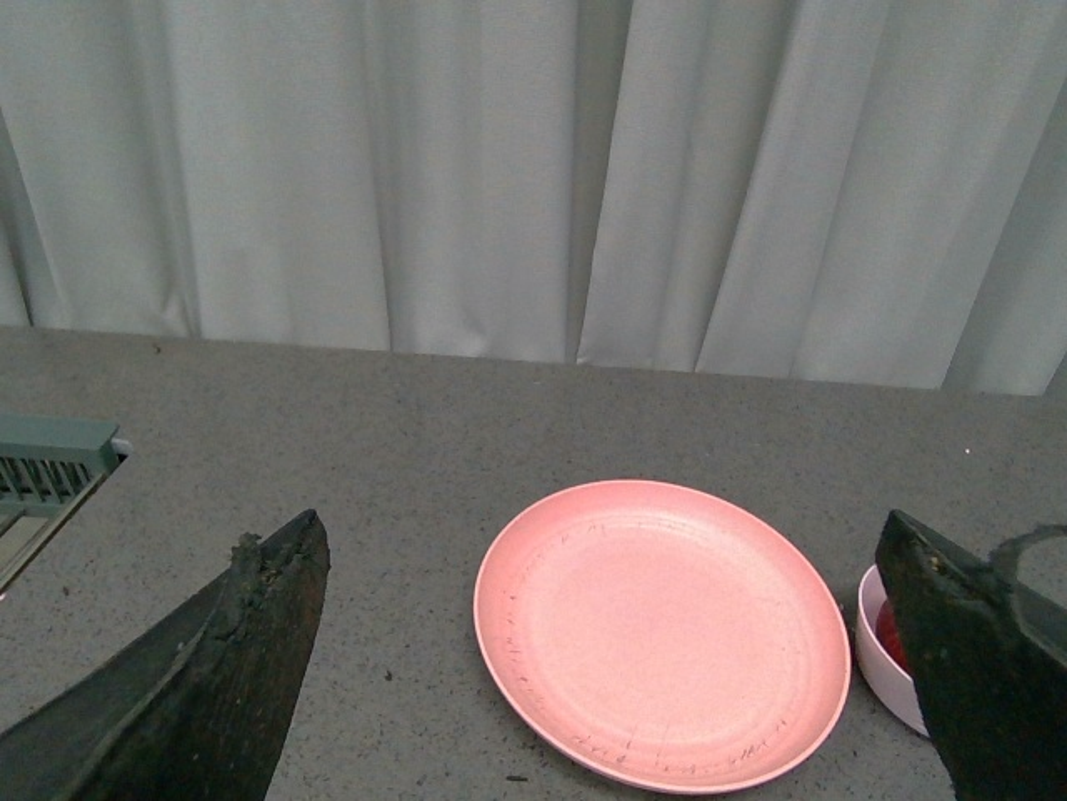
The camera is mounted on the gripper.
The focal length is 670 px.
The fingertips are 28.0 cm off the table.
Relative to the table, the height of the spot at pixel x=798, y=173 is 21.4 cm.
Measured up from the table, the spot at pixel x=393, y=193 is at 16.5 cm.
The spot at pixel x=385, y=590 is 0.0 cm above the table.
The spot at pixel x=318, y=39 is 29.2 cm above the table.
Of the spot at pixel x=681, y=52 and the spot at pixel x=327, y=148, the spot at pixel x=327, y=148 is lower.
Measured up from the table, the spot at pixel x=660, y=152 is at 22.2 cm.
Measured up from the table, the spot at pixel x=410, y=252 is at 10.8 cm.
